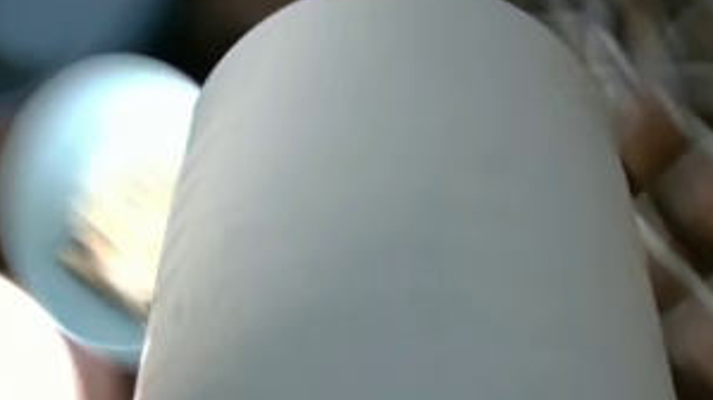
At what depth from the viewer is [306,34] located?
100 mm

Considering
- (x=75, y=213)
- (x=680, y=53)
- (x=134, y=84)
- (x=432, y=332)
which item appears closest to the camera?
(x=432, y=332)

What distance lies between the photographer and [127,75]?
32.1 cm

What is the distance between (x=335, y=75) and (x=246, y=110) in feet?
0.039

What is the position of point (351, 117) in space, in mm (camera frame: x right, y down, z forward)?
(0, -9, 88)

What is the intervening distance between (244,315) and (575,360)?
0.108ft

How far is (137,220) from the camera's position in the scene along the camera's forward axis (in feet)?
1.151

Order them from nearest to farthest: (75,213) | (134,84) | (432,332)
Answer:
(432,332) → (134,84) → (75,213)

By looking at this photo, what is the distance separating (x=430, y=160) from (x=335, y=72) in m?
0.018

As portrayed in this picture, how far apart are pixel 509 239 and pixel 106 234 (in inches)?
11.93

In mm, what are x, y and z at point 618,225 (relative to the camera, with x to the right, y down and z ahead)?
(32, 3, 93)

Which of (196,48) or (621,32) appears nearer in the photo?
(621,32)

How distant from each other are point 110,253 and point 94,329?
37mm

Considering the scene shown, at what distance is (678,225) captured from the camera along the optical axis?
285mm

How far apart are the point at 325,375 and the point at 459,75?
0.041 m

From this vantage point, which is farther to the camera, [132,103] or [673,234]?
[132,103]

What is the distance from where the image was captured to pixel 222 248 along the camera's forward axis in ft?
0.277

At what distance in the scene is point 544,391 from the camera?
0.229 ft

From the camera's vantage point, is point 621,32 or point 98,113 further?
point 98,113

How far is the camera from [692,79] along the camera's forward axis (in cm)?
27.7

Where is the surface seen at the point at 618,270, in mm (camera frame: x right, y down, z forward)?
(30, 8, 86)

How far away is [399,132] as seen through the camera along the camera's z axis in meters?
0.086

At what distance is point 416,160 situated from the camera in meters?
0.083
